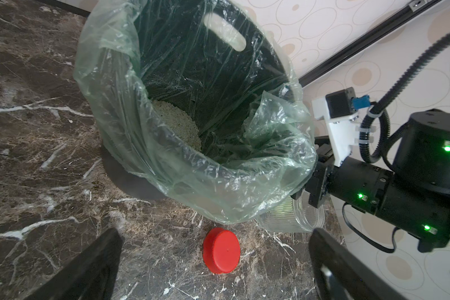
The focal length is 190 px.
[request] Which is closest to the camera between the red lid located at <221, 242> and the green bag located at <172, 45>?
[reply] the green bag
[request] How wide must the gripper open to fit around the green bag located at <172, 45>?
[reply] roughly 22.1 cm
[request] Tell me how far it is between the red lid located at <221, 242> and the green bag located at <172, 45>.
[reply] roughly 32.3 cm
